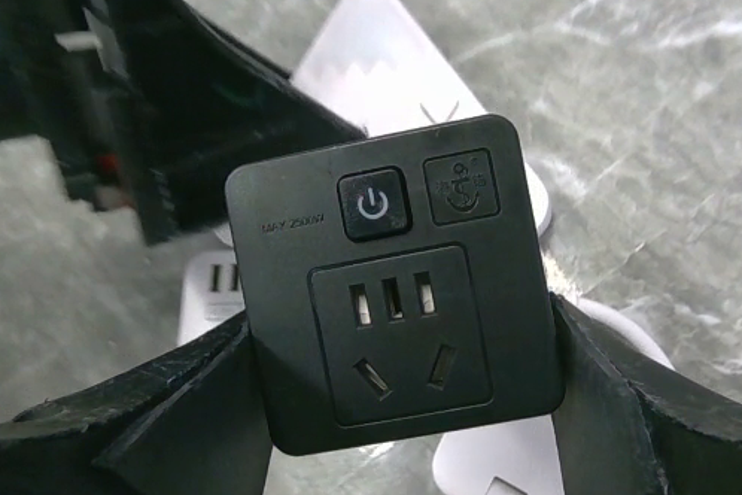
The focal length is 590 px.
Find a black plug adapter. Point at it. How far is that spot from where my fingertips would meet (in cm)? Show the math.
Where the fingertips would meet: pixel (414, 309), depth ≈ 14.9 cm
Black plug adapter: pixel (389, 254), depth ≈ 11.3 cm
Ahead = object depth - fingertip depth = 11.3 - 14.9 = -3.6 cm
Right of the fingertips ≈ -0.4 cm
Down from the fingertips ≈ -1.5 cm
Straight-line distance = √(ahead² + right² + down²) = √((-3.6)² + (-0.4)² + (-1.5)²) = 3.9 cm
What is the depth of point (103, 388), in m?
0.09
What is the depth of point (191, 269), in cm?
26.1
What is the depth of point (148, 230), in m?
0.18
